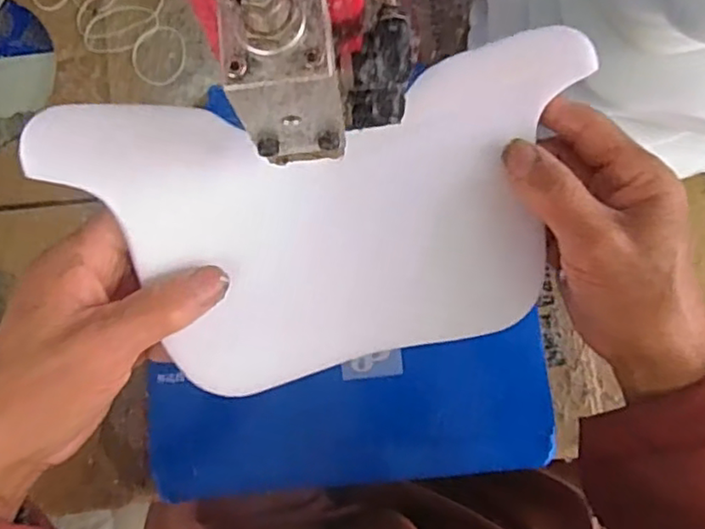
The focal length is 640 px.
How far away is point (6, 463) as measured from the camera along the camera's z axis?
0.841 ft

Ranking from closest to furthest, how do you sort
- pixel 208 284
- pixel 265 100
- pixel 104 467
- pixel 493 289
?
pixel 265 100, pixel 208 284, pixel 493 289, pixel 104 467

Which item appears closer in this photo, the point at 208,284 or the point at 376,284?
the point at 208,284

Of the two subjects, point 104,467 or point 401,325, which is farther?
point 104,467

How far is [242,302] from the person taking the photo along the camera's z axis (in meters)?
0.308

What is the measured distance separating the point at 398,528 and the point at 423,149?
0.328 meters

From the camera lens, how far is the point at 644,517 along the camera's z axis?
0.320 metres

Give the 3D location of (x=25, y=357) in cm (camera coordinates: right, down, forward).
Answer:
(-12.8, 3.7, 25.0)

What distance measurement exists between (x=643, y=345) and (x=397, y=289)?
0.116 meters

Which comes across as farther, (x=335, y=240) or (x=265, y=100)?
(x=335, y=240)

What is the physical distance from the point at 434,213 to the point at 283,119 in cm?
12.0

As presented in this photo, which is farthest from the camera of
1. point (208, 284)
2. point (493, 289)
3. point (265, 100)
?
point (493, 289)

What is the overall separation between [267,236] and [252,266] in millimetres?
16

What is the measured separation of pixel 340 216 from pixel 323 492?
0.364m

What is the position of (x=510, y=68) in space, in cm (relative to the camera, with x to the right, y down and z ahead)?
(7.5, -9.4, 30.8)

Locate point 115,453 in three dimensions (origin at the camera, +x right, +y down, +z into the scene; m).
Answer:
(-0.180, 0.143, 0.484)

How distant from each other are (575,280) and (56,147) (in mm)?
234

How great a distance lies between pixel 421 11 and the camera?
1.800 ft

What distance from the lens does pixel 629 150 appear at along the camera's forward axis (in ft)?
0.990

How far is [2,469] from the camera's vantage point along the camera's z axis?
25.8 cm

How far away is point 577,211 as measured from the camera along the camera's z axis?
29.0 centimetres

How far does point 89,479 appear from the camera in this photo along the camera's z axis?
47.5cm

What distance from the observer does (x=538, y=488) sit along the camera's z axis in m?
0.535
